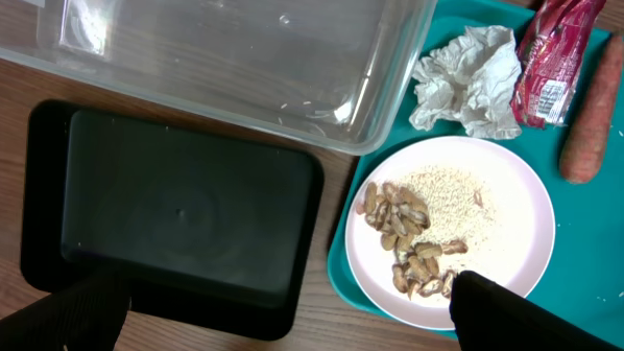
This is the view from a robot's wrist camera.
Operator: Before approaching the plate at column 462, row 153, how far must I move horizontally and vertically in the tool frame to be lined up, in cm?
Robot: The alignment correction needed for the plate at column 462, row 153 in the gripper frame is 15.5 centimetres right and 5.3 centimetres down.
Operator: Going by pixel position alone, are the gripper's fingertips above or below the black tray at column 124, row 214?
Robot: The gripper's fingertips appear below the black tray at column 124, row 214 in the camera image.
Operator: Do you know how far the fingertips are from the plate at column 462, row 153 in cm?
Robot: Measured from the fingertips, the plate is 26.4 centimetres away.
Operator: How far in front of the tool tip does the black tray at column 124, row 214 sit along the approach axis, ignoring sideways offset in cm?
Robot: Moving straight along its axis, the tool tip reaches the level of the black tray after 22.1 centimetres.
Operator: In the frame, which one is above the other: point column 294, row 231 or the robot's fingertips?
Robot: In the frame, point column 294, row 231 is above the robot's fingertips.
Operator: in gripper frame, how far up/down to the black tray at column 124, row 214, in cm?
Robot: For the arm to point straight at the black tray at column 124, row 214, its up/down shift in the gripper's frame is 12.9 centimetres down.
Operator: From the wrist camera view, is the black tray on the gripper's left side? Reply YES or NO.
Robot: YES
